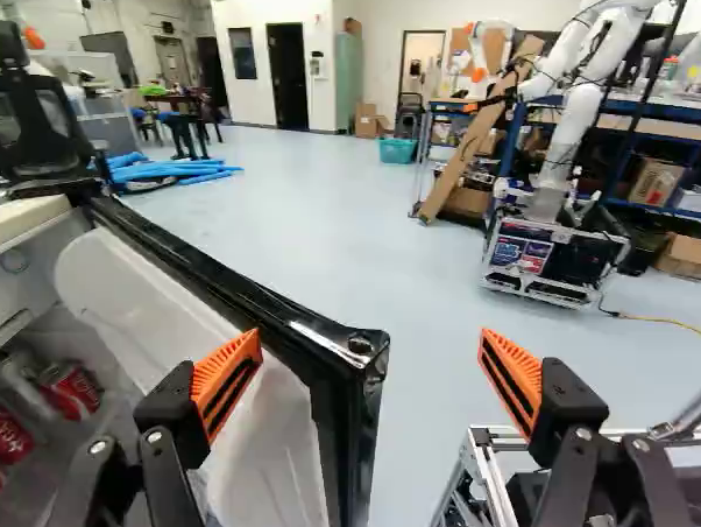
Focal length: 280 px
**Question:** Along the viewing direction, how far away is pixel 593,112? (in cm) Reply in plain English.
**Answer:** The range from the camera to pixel 593,112 is 113.3 centimetres.

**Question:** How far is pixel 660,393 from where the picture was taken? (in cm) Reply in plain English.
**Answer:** Pixel 660,393 sits 96.1 centimetres from the camera.

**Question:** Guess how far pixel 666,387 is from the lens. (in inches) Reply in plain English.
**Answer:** Seen from the camera, pixel 666,387 lies at a depth of 38.6 inches.

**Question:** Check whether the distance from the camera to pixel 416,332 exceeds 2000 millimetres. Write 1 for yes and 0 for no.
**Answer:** 0

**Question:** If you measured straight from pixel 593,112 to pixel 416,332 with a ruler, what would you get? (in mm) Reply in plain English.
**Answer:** Going straight from pixel 593,112 to pixel 416,332 covers 1221 millimetres.

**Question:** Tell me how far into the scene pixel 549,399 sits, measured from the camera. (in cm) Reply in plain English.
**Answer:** Pixel 549,399 is at a depth of 10.5 centimetres.

